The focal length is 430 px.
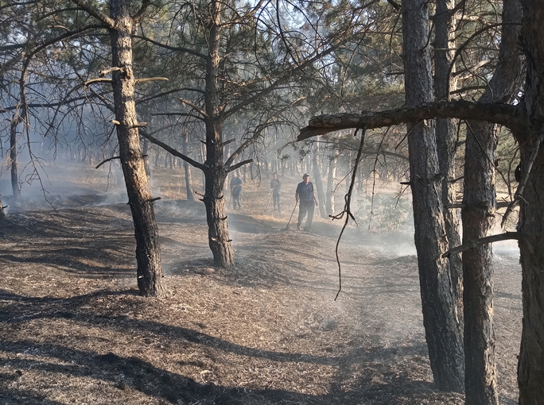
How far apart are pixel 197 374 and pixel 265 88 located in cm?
485

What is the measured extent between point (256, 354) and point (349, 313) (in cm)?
279

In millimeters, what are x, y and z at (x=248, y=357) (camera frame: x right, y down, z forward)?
(-288, 1879, 5238)

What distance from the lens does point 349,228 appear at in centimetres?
1828

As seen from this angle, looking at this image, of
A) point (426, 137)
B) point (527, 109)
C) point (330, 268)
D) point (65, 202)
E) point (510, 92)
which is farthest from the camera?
point (65, 202)

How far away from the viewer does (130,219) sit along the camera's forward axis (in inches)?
616

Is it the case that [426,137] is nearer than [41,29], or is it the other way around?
[426,137]

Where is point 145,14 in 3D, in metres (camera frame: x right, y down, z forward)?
(-2.18, -3.25, 7.46)

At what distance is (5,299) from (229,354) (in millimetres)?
3040

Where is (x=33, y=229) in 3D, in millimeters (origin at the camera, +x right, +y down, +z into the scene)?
(-6204, 698, 11203)

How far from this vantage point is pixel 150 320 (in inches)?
211

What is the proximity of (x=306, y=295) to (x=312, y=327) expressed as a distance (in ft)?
4.76

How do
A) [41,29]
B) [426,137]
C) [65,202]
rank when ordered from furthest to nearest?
[65,202], [41,29], [426,137]

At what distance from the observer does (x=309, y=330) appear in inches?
263

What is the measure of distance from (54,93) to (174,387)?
5581mm

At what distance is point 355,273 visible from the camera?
1077cm

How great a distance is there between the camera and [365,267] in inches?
456

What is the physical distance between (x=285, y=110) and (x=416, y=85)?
4002 millimetres

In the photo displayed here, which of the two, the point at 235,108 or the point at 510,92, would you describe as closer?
the point at 510,92

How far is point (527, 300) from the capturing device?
226 centimetres

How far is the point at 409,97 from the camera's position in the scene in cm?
443

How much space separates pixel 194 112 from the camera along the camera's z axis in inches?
393
